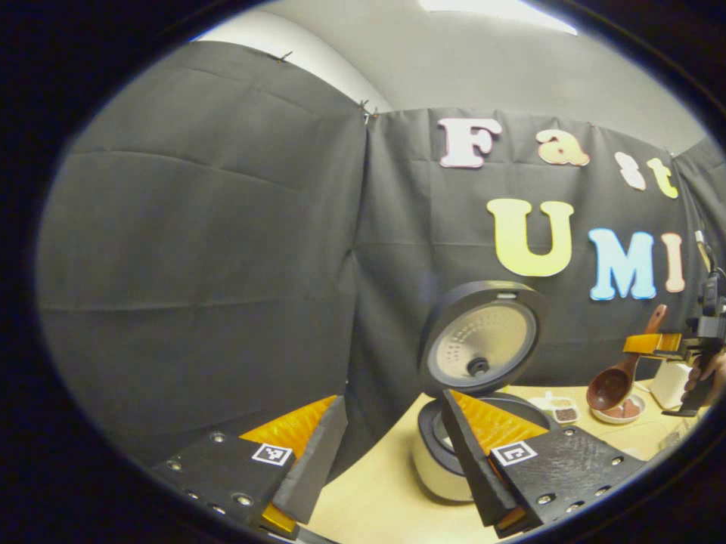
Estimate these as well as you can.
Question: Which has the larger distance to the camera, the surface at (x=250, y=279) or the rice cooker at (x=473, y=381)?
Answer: The surface at (x=250, y=279), I'd say.

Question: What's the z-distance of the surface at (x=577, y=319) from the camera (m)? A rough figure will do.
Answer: It's roughly 0.60 metres from the lens.

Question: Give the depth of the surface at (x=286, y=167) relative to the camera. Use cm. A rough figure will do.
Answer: The camera is 70 centimetres from the surface at (x=286, y=167).

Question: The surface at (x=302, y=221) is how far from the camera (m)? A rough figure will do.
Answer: Roughly 0.78 metres.

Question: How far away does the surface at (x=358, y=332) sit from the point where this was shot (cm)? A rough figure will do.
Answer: About 96 centimetres.

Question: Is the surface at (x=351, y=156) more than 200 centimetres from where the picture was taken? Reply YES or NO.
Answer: NO

